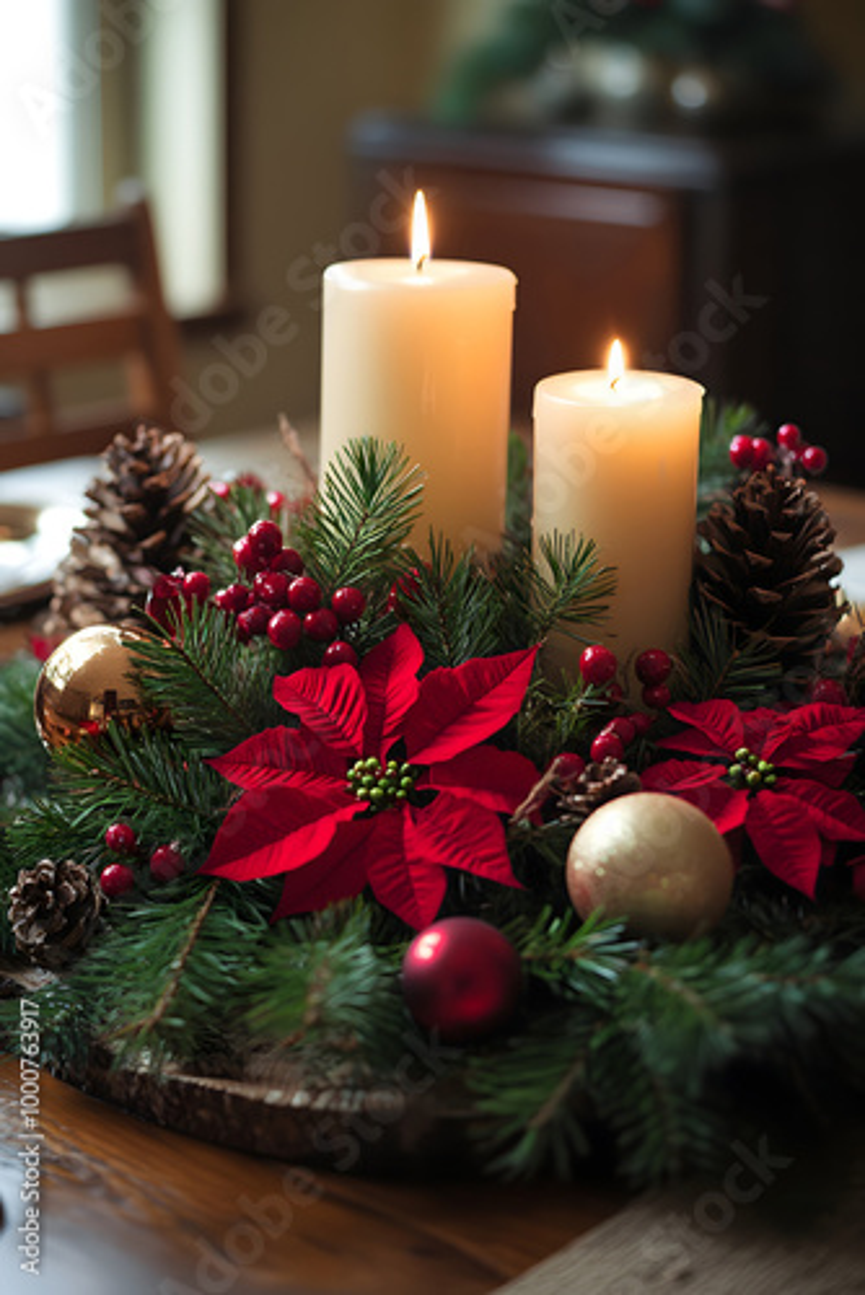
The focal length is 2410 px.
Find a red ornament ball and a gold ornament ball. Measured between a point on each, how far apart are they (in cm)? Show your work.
Red ornament ball: pixel (462, 980), depth ~ 78.6 cm
Gold ornament ball: pixel (651, 866), depth ~ 79.7 cm
Offset in the image plane ~ 7.2 cm
Depth offset = 79.7 - 78.6 = 1.1 cm
Straight-line distance = sqrt(offset in the image plane**2 + depth offset**2) = sqrt(7.2**2 + 1.1**2) = 7.3 cm
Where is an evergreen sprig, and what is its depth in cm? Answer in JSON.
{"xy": [361, 516], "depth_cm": 91.1}
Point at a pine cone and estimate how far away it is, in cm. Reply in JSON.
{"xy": [128, 529], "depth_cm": 104.2}
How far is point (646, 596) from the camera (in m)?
0.903
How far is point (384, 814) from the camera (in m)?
0.850
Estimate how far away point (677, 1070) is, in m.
0.750
